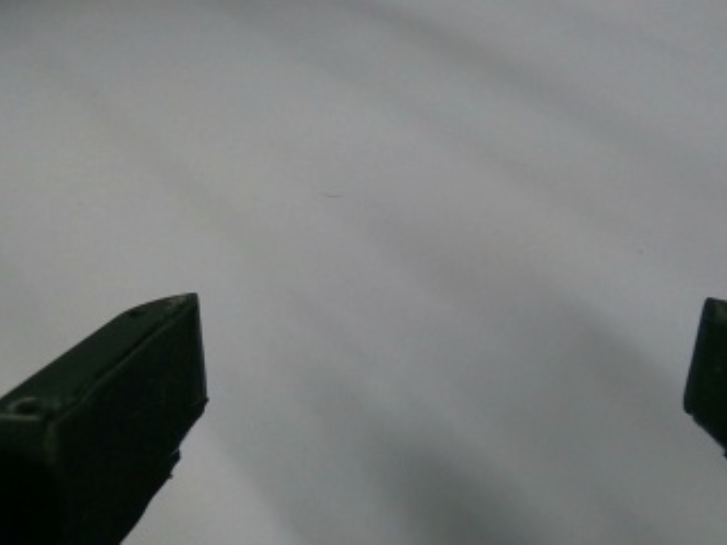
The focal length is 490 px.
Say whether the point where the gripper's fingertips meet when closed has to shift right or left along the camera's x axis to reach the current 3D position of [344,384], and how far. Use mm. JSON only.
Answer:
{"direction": "left", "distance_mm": 22}

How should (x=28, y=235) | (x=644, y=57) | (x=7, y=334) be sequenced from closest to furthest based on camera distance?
(x=7, y=334) → (x=28, y=235) → (x=644, y=57)

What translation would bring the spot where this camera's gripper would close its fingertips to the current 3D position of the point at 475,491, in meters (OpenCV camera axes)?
(0.016, 0.053, 0.024)

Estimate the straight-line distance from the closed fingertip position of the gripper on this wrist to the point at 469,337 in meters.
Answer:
0.056

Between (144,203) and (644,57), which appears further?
(644,57)

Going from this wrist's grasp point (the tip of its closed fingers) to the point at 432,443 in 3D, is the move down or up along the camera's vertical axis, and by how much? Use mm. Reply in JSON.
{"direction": "down", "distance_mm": 42}

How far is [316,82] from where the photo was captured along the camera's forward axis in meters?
0.240

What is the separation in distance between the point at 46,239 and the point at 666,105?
0.271 m

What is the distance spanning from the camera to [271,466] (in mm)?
146

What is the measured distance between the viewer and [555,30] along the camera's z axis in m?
0.247

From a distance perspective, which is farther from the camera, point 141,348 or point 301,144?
point 301,144

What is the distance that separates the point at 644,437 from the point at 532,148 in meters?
0.121

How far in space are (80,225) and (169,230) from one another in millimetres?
38

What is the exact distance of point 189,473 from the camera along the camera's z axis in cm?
14.8

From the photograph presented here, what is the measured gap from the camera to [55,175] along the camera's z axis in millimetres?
224

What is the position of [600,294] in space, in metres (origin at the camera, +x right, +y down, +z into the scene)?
(0.083, 0.008, 0.167)

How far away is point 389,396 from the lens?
0.154 meters

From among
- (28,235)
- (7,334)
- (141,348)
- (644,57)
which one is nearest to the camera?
(141,348)

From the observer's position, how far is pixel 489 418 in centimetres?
14.7

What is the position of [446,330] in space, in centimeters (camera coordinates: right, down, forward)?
(2.8, 1.9, 16.4)

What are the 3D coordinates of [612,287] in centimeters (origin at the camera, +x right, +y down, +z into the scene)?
(8.8, 0.5, 16.8)

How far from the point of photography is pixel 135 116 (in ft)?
0.786

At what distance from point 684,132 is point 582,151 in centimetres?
4.8

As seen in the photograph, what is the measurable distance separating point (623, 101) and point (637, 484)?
168 millimetres

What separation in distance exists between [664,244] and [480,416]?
0.098m

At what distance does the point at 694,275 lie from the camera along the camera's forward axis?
167 millimetres
